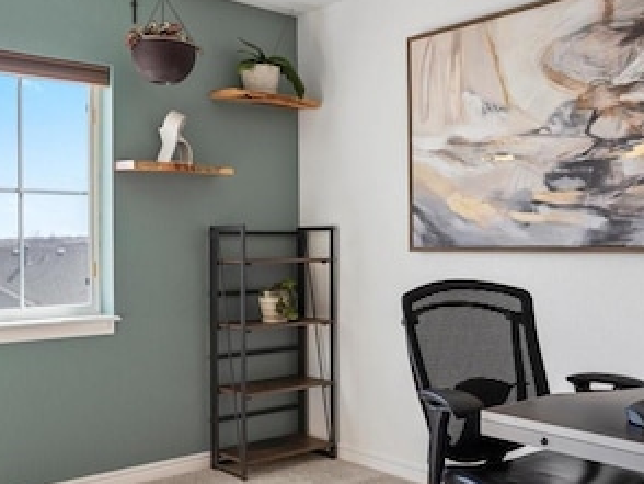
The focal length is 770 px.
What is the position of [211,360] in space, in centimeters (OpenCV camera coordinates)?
(-55, 59, 374)

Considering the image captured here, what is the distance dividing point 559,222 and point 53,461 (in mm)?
2346

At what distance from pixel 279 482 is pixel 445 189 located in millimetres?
1547

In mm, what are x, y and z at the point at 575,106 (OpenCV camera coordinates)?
(958, -515, 3016)

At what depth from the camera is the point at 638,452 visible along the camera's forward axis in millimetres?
1268

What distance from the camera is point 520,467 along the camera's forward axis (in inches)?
85.6

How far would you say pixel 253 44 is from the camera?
4.00 meters

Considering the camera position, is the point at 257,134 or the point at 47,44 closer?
the point at 47,44

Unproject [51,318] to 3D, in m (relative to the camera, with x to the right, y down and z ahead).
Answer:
(-1.21, 0.34, 3.33)

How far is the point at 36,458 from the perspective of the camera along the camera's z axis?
3213 mm

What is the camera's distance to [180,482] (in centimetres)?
352

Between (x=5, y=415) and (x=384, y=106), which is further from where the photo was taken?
(x=384, y=106)

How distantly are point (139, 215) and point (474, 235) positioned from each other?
1.53 metres

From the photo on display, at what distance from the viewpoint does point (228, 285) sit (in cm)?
387

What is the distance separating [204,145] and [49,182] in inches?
31.4

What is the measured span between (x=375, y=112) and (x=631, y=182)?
4.47 ft

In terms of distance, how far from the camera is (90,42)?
3416 millimetres

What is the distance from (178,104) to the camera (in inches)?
146

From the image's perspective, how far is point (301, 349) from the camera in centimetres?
416

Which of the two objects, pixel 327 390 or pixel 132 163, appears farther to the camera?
pixel 327 390

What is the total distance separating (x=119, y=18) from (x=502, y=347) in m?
2.32
